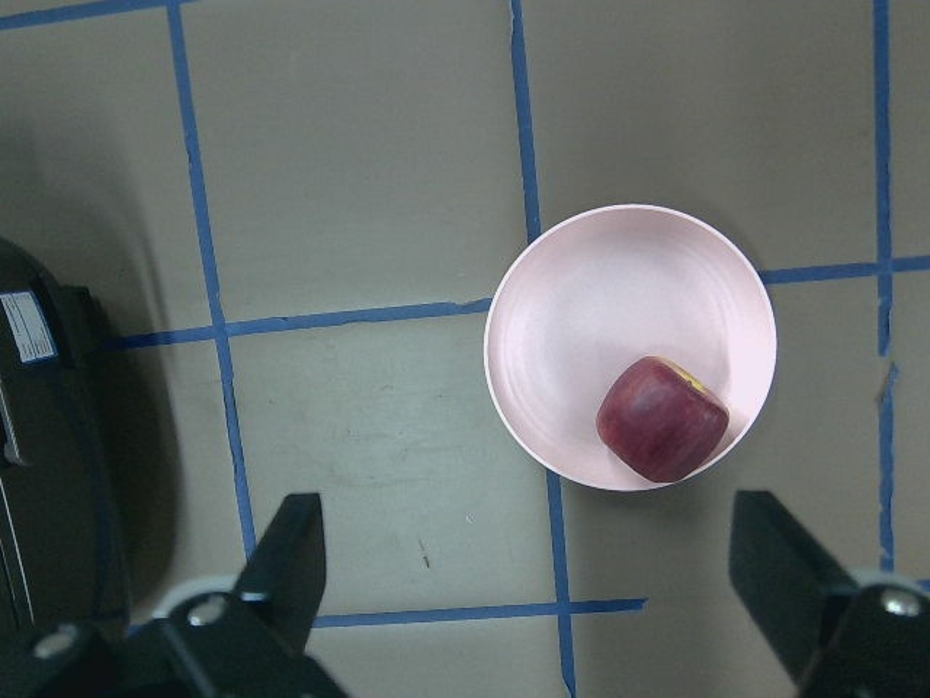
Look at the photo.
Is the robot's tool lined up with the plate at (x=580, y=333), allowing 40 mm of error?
No.
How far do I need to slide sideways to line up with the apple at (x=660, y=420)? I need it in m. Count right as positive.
0.094
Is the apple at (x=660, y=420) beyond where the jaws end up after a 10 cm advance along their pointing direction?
Yes.
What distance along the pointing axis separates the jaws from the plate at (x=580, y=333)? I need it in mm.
325
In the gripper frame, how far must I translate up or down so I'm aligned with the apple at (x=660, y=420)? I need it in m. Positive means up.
-0.058
